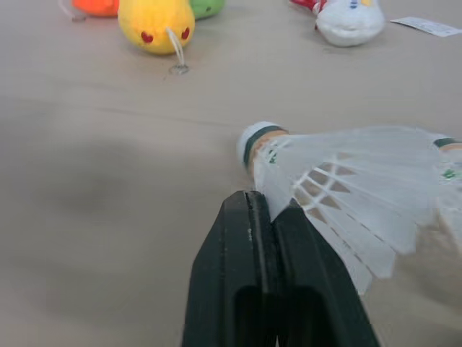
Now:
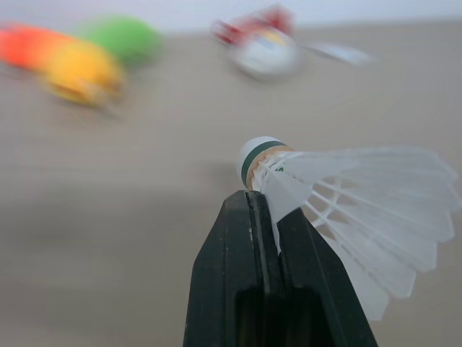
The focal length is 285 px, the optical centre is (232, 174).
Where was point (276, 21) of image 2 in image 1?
out of view
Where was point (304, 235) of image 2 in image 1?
on the gripper
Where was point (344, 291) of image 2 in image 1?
on the gripper
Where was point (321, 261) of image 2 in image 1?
on the gripper
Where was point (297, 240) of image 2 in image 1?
on the gripper
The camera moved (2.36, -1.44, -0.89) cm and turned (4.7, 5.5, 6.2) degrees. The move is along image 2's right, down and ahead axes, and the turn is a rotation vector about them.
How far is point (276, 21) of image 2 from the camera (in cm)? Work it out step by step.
Same point in image 1: out of view, so can't triangulate
Depth ~ 31.2 cm
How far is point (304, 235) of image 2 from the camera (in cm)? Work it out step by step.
Same point in image 1: it moves with the camera, so can't triangulate
Depth ~ 6.7 cm
